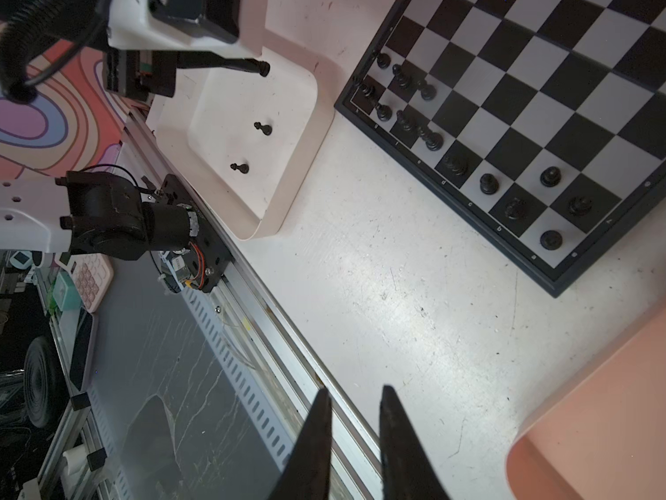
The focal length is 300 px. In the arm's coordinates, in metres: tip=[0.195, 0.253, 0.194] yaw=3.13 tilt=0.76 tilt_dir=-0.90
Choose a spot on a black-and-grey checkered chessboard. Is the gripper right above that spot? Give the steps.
Black-and-grey checkered chessboard: pixel (595, 73)
Where the gripper would land: (461, 316)
Gap right in the picture ≈ 0.096 m
Gap up in the picture ≈ 0.156 m
Picture right, in the arm's axes = (cos(yaw), sin(yaw)) = (cos(3.13), sin(3.13)) = (-1.000, 0.012)
Picture up, in the arm's axes = (-sin(yaw), cos(yaw)) = (-0.012, -1.000)
Move = gap right * picture right + gap up * picture up = 0.096 * (-1.000, 0.012) + 0.156 * (-0.012, -1.000) = (-0.098, -0.155) m
Goal = tip + move = (0.195, 0.253) + (-0.098, -0.155) = (0.097, 0.098) m
Length of the move = sqrt((-0.098)^2 + (-0.155)^2) = 0.183 m
Lined up (within 0.02 m)? 0.183 >= 0.02, so no
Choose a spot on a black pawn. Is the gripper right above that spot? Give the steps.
Black pawn: pixel (551, 239)
Where the gripper would land: (461, 316)
Gap right in the picture ≈ 0.065 m
Gap up in the picture ≈ 0.056 m
Picture right, in the arm's axes = (cos(yaw), sin(yaw)) = (cos(3.13), sin(3.13)) = (-1.000, 0.012)
Picture up, in the arm's axes = (-sin(yaw), cos(yaw)) = (-0.012, -1.000)
Move = gap right * picture right + gap up * picture up = 0.065 * (-1.000, 0.012) + 0.056 * (-0.012, -1.000) = (-0.066, -0.055) m
Goal = tip + move = (0.195, 0.253) + (-0.066, -0.055) = (0.129, 0.198) m
Length of the move = sqrt((-0.066)^2 + (-0.055)^2) = 0.086 m
Lined up (within 0.02 m)? 0.086 >= 0.02, so no
